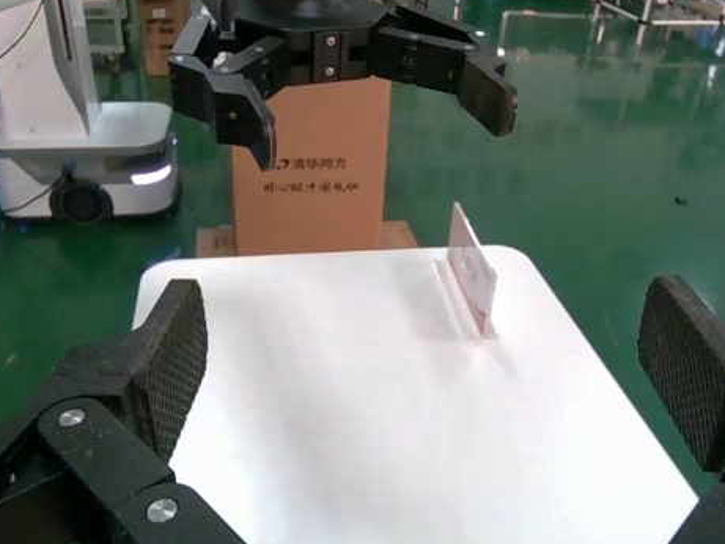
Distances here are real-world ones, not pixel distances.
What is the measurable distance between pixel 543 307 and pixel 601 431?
0.219 m

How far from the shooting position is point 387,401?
76.7cm

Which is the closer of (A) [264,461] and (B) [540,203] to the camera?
(A) [264,461]

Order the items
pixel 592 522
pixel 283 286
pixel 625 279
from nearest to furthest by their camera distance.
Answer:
pixel 592 522, pixel 283 286, pixel 625 279

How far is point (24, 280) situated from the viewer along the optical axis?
225.0cm

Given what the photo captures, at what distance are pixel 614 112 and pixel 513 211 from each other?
1.214 m

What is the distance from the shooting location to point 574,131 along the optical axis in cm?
337.4

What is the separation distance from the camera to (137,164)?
255.2 centimetres

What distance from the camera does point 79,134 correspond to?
250.4 cm

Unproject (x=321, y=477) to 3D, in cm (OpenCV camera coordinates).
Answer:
(-4.0, 20.3, 68.3)

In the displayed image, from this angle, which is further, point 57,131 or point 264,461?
point 57,131

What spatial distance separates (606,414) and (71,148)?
223.1cm

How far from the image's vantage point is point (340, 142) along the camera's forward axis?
5.774 ft

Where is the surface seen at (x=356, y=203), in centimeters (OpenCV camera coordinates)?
(-1.6, -18.5, 185.8)

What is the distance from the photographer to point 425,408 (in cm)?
76.1

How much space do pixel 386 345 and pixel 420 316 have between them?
71 millimetres

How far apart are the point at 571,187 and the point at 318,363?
2.341 metres

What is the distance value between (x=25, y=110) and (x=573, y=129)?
2.444 m

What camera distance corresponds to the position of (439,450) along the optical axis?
70.9cm

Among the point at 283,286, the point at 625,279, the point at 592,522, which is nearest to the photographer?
the point at 592,522

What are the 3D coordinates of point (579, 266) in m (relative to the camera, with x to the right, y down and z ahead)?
(0.774, -0.020, 2.424)

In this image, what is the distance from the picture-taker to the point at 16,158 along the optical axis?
8.065 feet

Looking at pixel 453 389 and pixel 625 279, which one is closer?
pixel 453 389
